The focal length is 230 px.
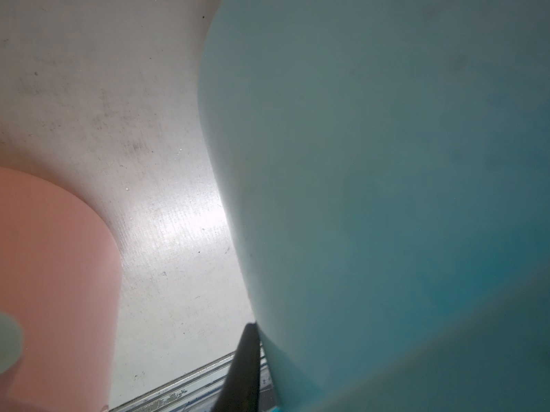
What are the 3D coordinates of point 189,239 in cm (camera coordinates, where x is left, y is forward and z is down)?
(9.5, 25.3, 3.4)

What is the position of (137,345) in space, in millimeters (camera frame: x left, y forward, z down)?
(172, 285, 163)

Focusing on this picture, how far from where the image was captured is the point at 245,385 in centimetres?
6.5

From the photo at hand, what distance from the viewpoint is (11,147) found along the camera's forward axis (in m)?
0.17

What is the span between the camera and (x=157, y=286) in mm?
262

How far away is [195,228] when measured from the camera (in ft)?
0.82

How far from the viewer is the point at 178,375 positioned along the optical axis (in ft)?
1.10

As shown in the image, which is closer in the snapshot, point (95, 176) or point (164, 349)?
point (95, 176)

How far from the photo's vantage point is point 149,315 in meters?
0.27

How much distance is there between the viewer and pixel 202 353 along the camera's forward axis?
1.102 feet

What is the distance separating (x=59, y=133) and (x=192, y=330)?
256 mm

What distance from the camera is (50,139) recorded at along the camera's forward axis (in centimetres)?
17.3

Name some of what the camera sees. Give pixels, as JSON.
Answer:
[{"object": "pink bucket", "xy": [33, 266]}]

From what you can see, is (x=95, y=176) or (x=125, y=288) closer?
(x=95, y=176)

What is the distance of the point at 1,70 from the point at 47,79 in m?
0.02

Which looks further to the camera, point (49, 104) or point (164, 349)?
point (164, 349)

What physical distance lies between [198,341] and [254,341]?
0.29 m

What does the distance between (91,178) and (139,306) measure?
149 millimetres
